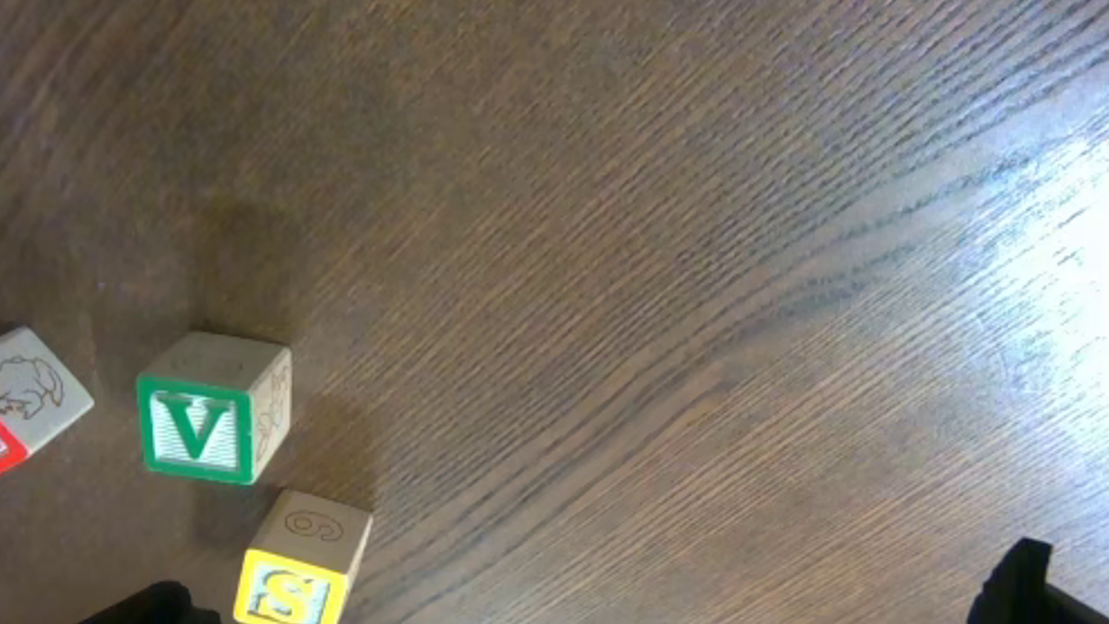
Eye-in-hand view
Operator: Check whether the width of the block at (216,382) is under 4 inches.
Robot: yes
